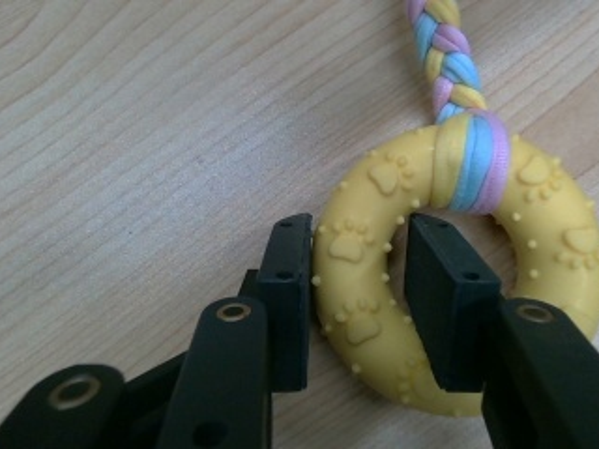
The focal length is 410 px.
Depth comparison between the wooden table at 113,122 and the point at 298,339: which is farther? the wooden table at 113,122
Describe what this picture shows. A black gripper has one jaw inside and one jaw outside a yellow ring decorated with raised paw prints and small bumps. A braided cord in yellow, blue and purple is looped around the top of the ring. Everything is seen against a light surface with a wood grain pattern.
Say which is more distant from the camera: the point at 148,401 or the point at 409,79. the point at 409,79
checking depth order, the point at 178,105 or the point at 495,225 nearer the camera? the point at 495,225
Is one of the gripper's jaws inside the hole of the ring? Yes, the right one is.
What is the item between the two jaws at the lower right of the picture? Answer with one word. Toy
